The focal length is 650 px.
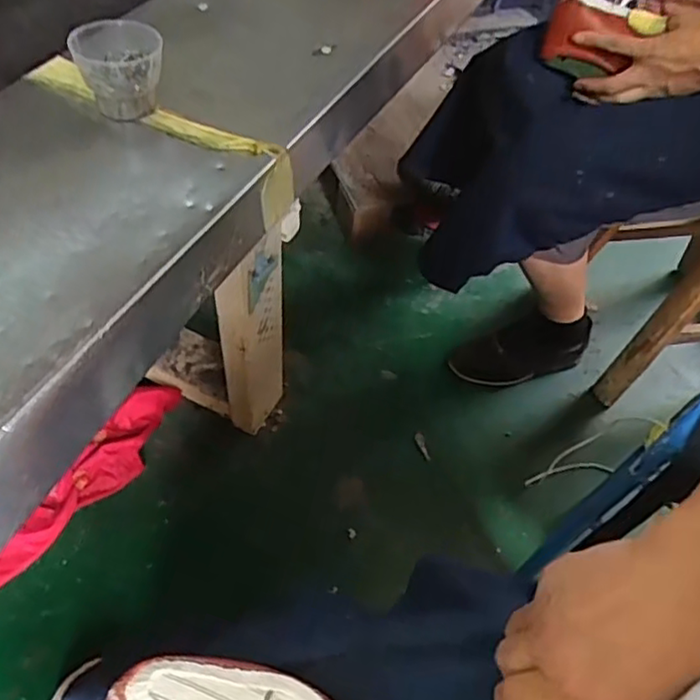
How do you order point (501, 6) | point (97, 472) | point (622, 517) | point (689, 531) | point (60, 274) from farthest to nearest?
1. point (501, 6)
2. point (97, 472)
3. point (622, 517)
4. point (60, 274)
5. point (689, 531)

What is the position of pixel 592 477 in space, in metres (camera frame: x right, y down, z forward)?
(0.411, 0.217, 1.101)

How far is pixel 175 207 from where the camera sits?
17.26 inches

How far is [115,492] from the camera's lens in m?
1.039

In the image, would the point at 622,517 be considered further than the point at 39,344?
Yes

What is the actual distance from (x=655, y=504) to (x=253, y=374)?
0.558 metres

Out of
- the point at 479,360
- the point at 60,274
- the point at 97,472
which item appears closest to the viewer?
the point at 60,274

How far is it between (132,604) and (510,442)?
676 millimetres

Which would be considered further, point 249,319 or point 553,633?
point 249,319

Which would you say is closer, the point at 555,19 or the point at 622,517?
the point at 622,517

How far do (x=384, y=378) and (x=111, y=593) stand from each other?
58.1cm

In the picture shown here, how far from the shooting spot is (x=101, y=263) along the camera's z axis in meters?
0.402

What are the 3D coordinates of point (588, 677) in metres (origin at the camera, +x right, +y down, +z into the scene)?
(0.118, 0.163, 0.320)

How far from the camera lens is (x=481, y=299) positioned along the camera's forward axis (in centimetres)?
134.6

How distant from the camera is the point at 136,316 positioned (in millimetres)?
387

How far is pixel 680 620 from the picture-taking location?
1.036ft

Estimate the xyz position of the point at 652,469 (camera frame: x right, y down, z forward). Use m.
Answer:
(0.294, 0.116, 0.632)

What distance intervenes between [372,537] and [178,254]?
2.363 ft

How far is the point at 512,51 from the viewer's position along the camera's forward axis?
2.962 ft

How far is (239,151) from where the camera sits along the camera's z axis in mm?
479

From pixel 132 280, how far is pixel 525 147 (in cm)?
63.8

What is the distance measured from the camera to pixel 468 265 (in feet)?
3.249

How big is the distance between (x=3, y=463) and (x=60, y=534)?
76.3cm
